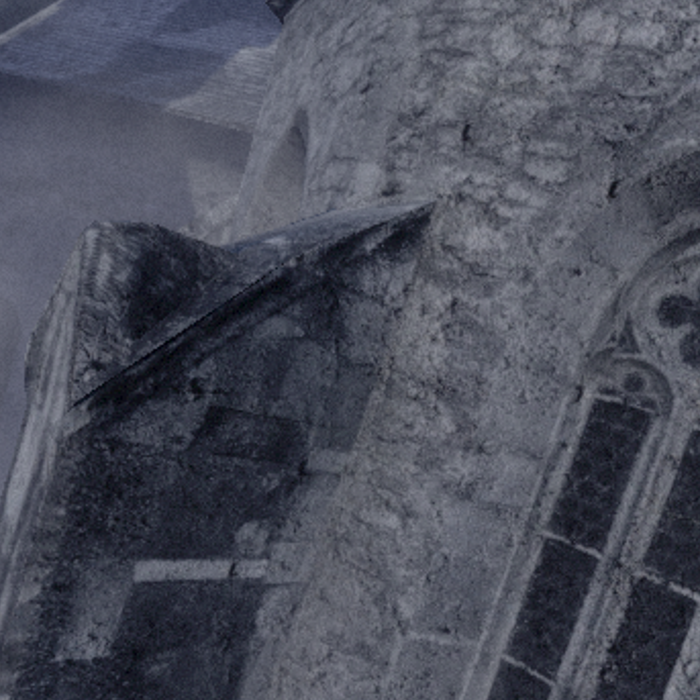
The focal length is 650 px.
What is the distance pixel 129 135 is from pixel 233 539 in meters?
7.91

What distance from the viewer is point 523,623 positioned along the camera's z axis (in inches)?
109

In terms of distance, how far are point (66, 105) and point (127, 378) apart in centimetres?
873

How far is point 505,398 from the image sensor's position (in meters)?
2.65

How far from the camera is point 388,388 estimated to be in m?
2.83

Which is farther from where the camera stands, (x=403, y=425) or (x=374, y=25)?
(x=374, y=25)

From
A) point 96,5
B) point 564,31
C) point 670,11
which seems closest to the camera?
point 670,11

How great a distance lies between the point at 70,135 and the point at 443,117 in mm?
8073

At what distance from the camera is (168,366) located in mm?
2226

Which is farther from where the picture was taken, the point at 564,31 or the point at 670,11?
the point at 564,31

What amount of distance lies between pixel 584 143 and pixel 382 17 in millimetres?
1257

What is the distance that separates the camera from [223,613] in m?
2.60

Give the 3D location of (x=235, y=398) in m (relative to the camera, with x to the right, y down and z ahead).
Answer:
(-0.42, 0.19, 2.41)

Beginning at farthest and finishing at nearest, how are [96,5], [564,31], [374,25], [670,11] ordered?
[96,5]
[374,25]
[564,31]
[670,11]

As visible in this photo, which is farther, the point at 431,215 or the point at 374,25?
the point at 374,25

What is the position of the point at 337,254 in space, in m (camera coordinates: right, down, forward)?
(-0.05, -0.36, 2.52)

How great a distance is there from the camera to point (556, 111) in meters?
2.65

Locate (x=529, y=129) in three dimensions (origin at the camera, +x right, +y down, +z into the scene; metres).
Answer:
(0.72, -0.88, 2.69)

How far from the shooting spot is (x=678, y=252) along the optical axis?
2.66m

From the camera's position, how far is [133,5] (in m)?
10.8

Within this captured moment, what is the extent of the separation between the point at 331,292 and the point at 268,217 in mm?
2249

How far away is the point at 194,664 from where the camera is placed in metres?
2.57

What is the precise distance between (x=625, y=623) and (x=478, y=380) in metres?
1.13
